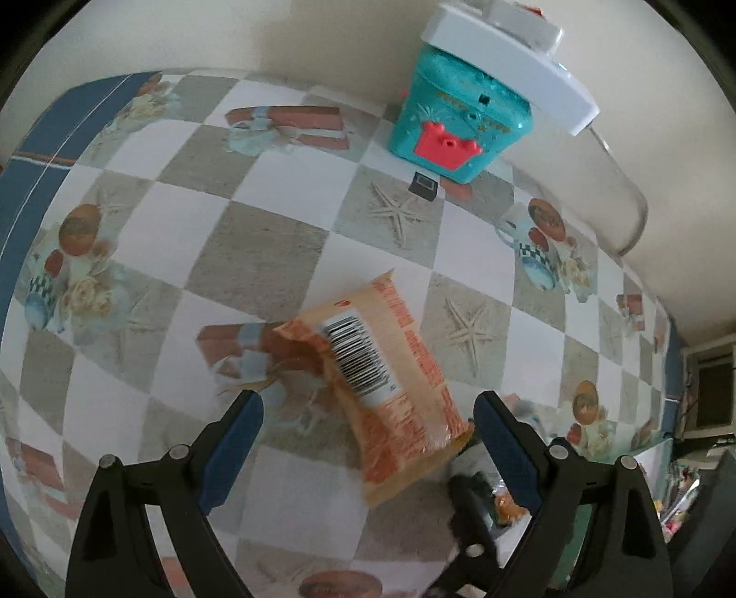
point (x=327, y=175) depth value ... 16.6 centimetres
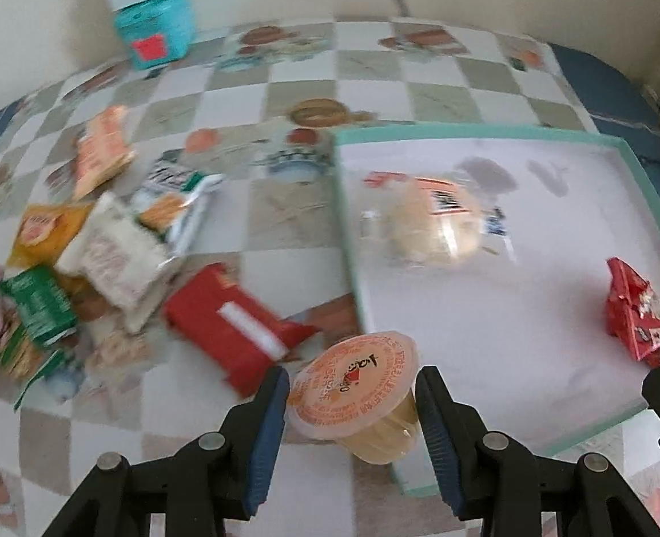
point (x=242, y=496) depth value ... 6.0 centimetres
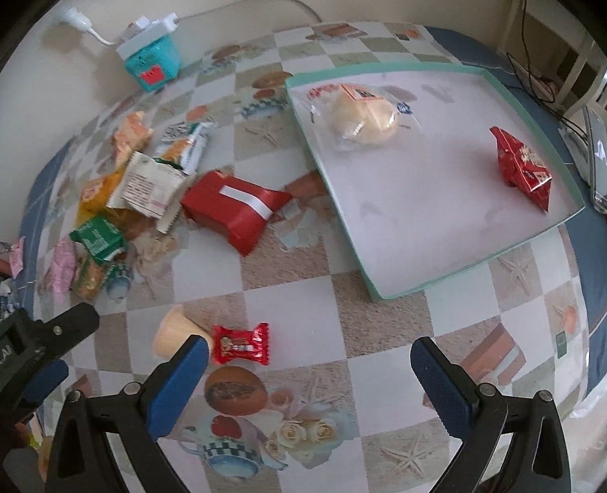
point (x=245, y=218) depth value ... 16.6 centimetres
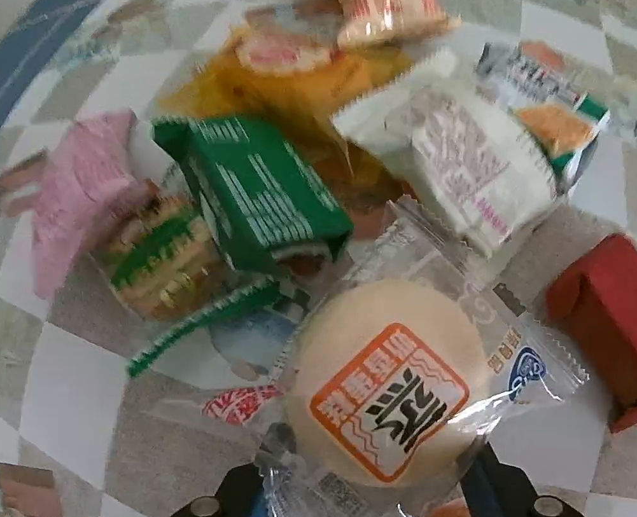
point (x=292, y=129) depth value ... 15.1 centimetres
